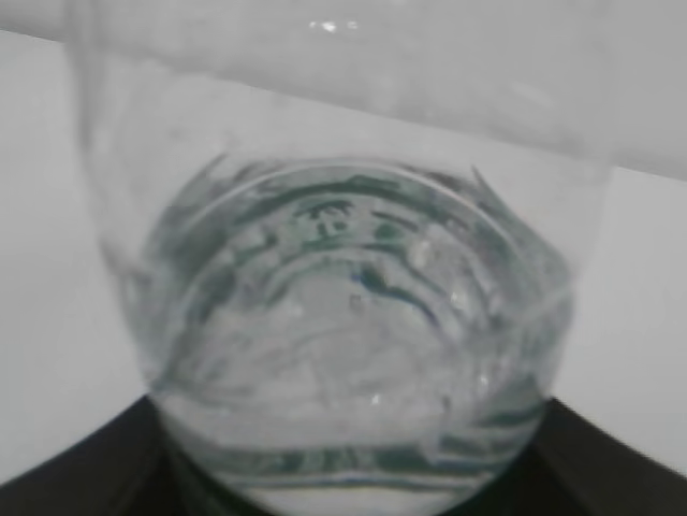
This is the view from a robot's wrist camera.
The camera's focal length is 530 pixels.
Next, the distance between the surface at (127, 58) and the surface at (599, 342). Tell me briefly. Looks like 39.7cm.
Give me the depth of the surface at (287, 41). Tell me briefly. 41.4cm from the camera.
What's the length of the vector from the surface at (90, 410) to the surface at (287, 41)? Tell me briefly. That's roughly 31.4cm.
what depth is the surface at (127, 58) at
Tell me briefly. About 42.7cm.
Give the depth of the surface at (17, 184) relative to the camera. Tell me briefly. Depth: 32.1cm.
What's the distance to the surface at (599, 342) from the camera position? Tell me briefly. Looks like 21.7cm.
